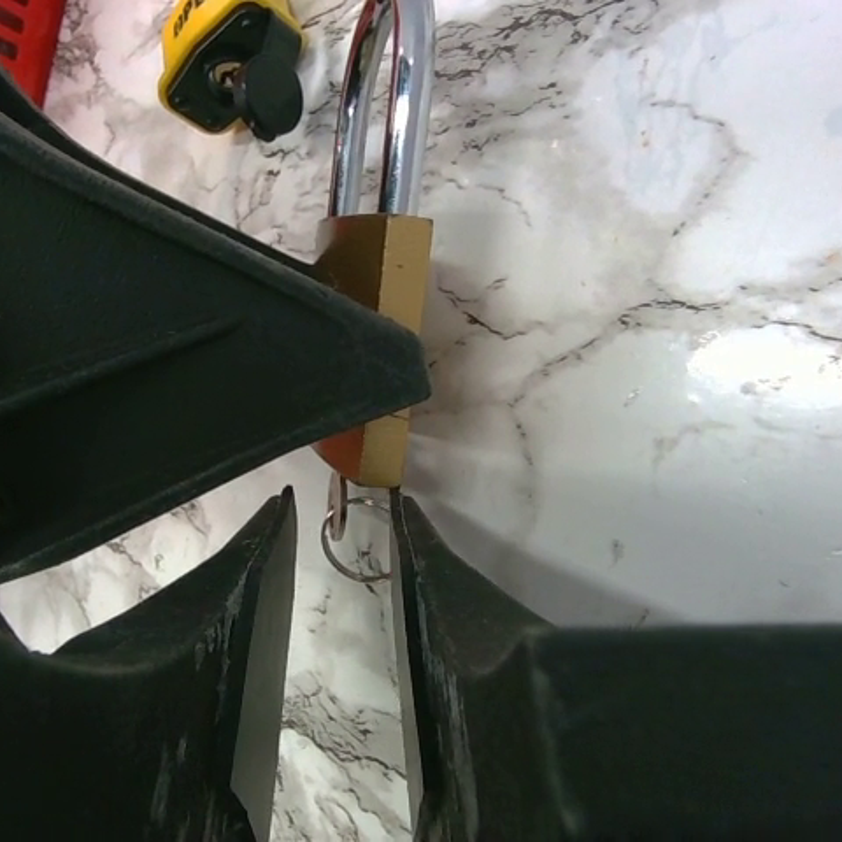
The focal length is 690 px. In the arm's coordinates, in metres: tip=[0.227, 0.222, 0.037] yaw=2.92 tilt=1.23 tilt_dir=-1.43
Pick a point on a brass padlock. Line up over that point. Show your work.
Brass padlock: at (374, 258)
Spot straight below the gripper: (341, 515)
Gap right in the image ≈ 0.030 m
Gap up in the image ≈ 0.043 m
Image right, in the arm's axes = (cos(yaw), sin(yaw)) = (cos(2.92), sin(2.92)) = (-0.976, 0.220)
Image up, in the arm's axes = (-sin(yaw), cos(yaw)) = (-0.220, -0.976)
Move = gap right * image right + gap up * image up = 0.030 * (-0.976, 0.220) + 0.043 * (-0.220, -0.976) = (-0.039, -0.035) m
Goal = tip + move = (0.227, 0.222) + (-0.039, -0.035) = (0.188, 0.187) m
Distance to move = sqrt((-0.039)^2 + (-0.035)^2) = 0.052 m
Lined up before the move (within 0.02 m)? 0.052 >= 0.02, so no
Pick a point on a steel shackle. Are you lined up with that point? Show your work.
Steel shackle: at (367, 42)
Spot straight below the gripper: (341, 515)
Gap right in the image ≈ 0.021 m
Gap up in the image ≈ 0.099 m
Image right, in the arm's axes = (cos(yaw), sin(yaw)) = (cos(2.92), sin(2.92)) = (-0.976, 0.220)
Image up, in the arm's axes = (-sin(yaw), cos(yaw)) = (-0.220, -0.976)
Move = gap right * image right + gap up * image up = 0.021 * (-0.976, 0.220) + 0.099 * (-0.220, -0.976) = (-0.042, -0.092) m
Goal = tip + move = (0.227, 0.222) + (-0.042, -0.092) = (0.185, 0.130) m
Distance to move = sqrt((-0.042)^2 + (-0.092)^2) = 0.101 m
Lined up (within 0.02 m)? 0.101 >= 0.02, so no
